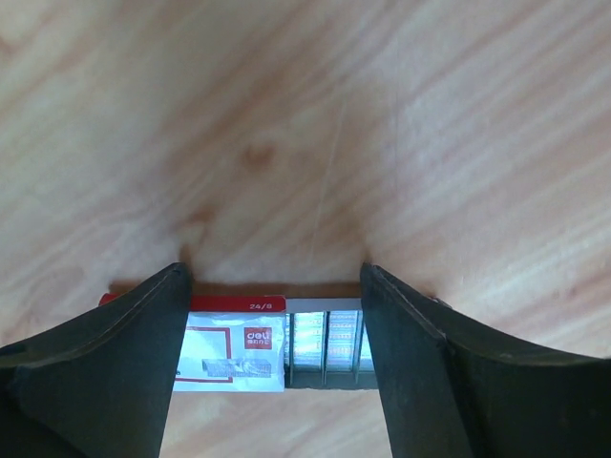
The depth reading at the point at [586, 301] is 6.4 inches.
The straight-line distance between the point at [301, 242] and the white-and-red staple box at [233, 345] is 1.8 inches.
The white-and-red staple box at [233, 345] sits 6.0 inches from the camera.
